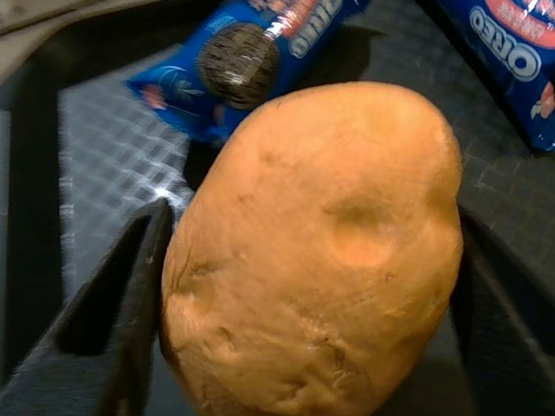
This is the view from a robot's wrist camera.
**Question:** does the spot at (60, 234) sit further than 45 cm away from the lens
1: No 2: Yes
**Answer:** 1

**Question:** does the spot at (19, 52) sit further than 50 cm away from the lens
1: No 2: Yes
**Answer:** 1

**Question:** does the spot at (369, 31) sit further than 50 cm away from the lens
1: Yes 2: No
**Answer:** 2

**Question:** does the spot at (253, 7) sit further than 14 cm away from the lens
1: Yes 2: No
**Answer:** 1

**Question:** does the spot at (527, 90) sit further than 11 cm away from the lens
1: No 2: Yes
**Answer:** 2

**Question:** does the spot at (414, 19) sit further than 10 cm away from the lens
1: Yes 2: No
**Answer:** 1

